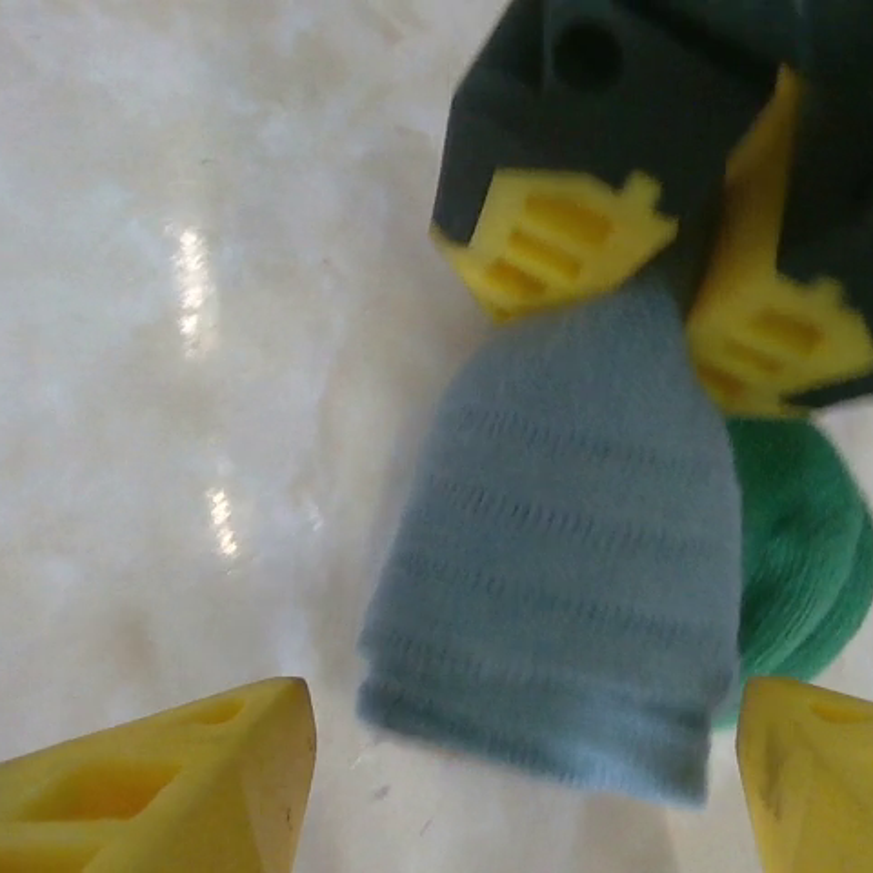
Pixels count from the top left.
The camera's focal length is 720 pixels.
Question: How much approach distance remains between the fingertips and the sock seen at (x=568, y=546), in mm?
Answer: 9 mm

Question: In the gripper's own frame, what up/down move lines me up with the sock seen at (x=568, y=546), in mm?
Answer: 20 mm up

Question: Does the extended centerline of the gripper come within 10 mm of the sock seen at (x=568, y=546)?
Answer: no

